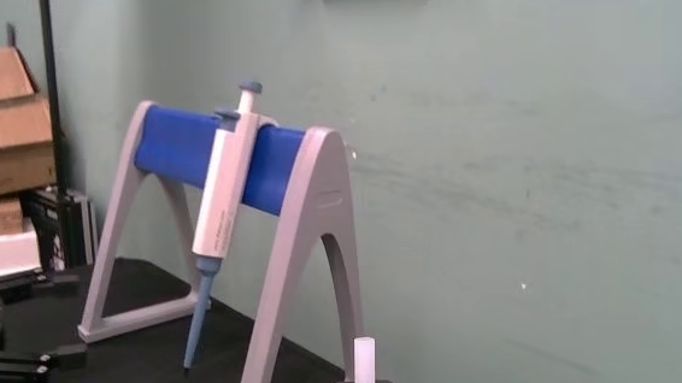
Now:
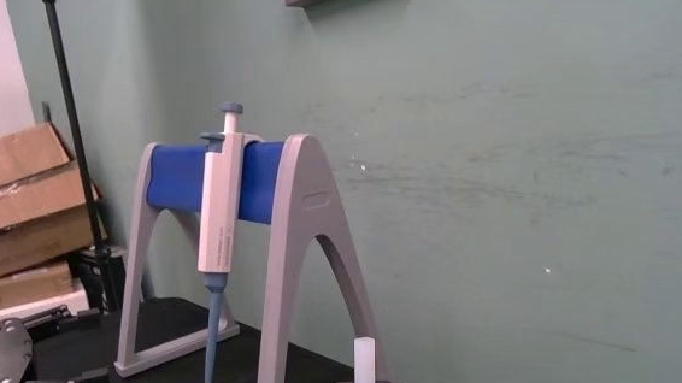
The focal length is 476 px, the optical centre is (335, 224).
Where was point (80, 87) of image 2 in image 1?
[54, 15]
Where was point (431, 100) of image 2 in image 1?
[436, 100]
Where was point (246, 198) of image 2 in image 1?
[253, 182]
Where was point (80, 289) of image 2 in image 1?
[30, 230]
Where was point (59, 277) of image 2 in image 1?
[9, 215]
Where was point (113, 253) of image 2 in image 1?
[73, 199]
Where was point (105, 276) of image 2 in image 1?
[65, 225]
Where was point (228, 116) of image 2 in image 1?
[245, 94]
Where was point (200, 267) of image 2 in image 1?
[195, 249]
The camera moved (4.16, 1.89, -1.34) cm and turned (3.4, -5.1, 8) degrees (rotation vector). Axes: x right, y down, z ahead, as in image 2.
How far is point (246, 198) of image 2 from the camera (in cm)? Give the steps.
In image 1: (253, 182)
Lens distortion: small
Corrected for the turn = (253, 182) rotated by (-3.4, 5.1, -8) degrees = (293, 219)
Shift in x = 293 − 246 = 47 px
Pixels from centre = 293 − 335 = -42 px
Depth = (focal length × move right − pixels from centre × move ahead) / shift = (476 × 4.16 − (-42) × (-1.34)) / 47 = (1980.16 − 56.28) / 47 = 1923.88 / 47 = 40.9 cm
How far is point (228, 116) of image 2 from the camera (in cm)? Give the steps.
In image 1: (245, 94)
Lens distortion: small
Corrected for the turn = (245, 94) rotated by (-3.4, 5.1, -8) degrees = (274, 136)
Shift in x = 274 − 228 = 46 px
Pixels from centre = 274 − 335 = -61 px
Depth = (focal length × move right − pixels from centre × move ahead) / shift = (476 × 4.16 − (-61) × (-1.34)) / 46 = (1980.16 − 81.74) / 46 = 1898.42 / 46 = 41.3 cm
